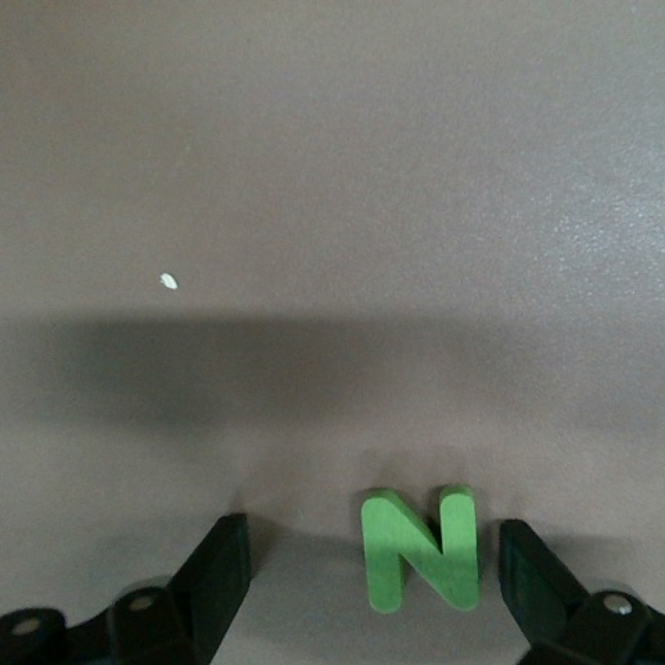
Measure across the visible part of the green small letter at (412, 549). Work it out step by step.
Real size: about 2.9 cm
Endpoints: (364, 552), (475, 546)
Size in the image = sqrt((475 - 364)^2 + (552 - 546)^2) = 111 px
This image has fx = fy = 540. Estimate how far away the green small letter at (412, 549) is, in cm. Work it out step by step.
Distance = focal length * real size / size in the image = 540 * 2.9 / 111 = 14.1 cm
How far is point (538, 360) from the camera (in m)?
0.141
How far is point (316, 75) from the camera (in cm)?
14.0
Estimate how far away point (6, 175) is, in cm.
14.9
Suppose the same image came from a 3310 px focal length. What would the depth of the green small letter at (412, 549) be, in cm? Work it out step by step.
Distance = focal length * real size / size in the image = 3310 * 2.9 / 111 = 86.5 cm
